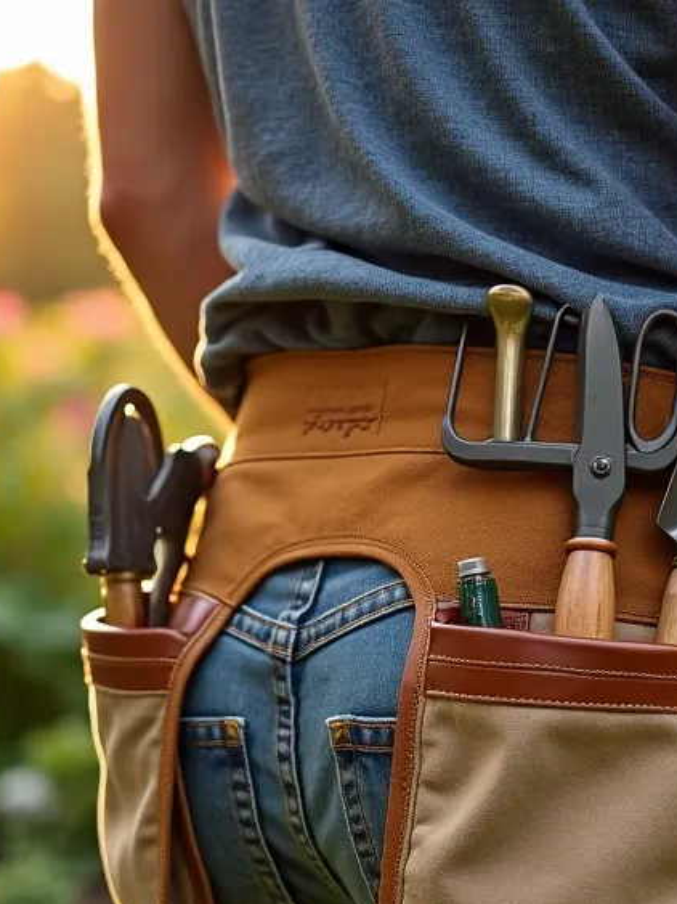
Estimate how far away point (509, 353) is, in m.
1.038
